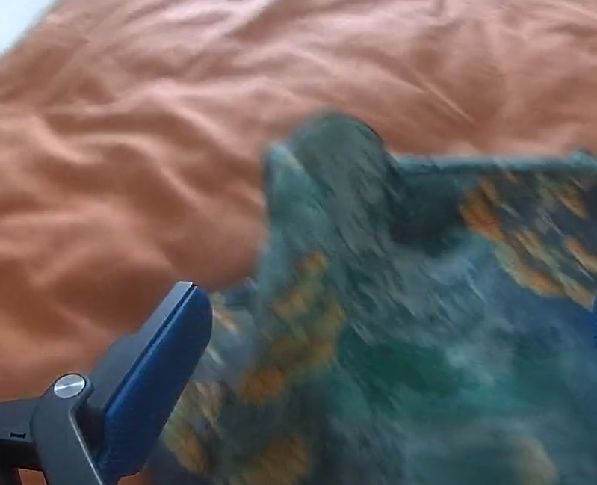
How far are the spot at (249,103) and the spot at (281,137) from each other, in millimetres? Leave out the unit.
53

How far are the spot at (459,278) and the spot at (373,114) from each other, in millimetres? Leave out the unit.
187

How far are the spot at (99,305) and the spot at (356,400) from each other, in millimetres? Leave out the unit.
136

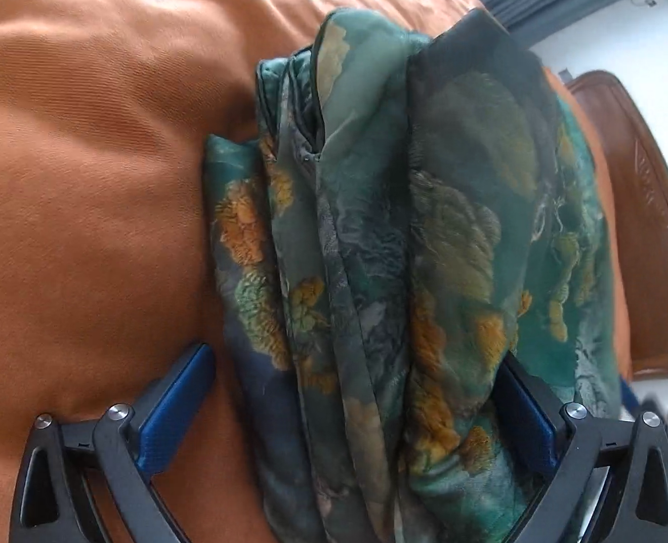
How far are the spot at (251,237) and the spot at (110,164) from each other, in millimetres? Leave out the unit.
54

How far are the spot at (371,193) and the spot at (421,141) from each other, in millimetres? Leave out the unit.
21

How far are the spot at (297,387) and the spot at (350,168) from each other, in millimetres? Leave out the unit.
69

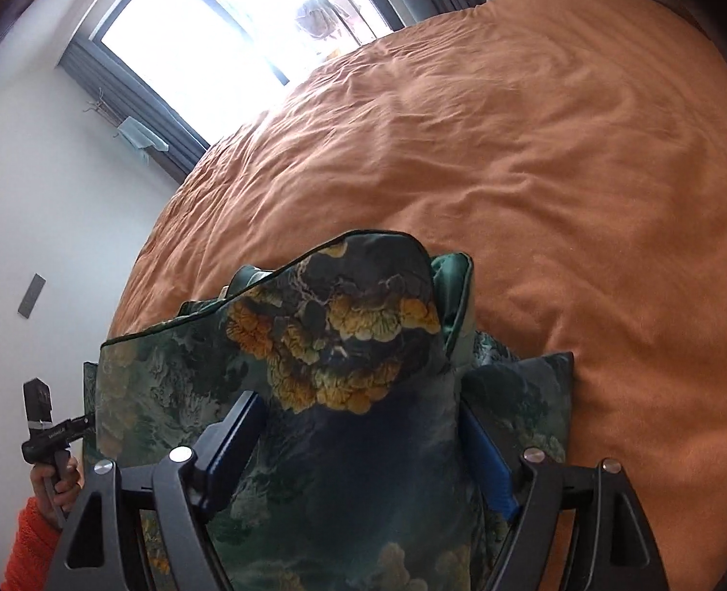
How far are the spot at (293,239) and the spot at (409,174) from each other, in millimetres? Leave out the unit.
138

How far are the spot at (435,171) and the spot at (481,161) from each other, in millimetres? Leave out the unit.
46

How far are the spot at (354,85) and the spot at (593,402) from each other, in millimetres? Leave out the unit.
721

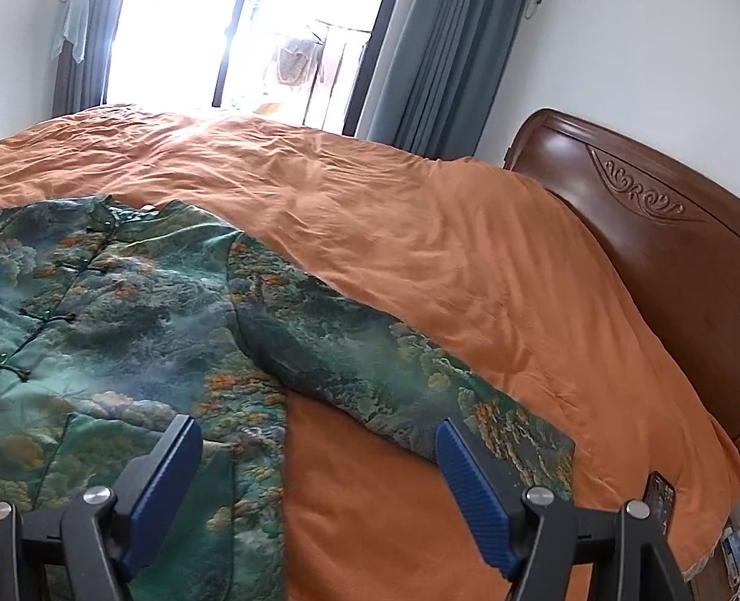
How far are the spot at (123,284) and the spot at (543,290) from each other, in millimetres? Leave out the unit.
771

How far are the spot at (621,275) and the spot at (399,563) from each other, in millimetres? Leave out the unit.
1124

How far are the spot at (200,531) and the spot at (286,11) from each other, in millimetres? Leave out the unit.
2996

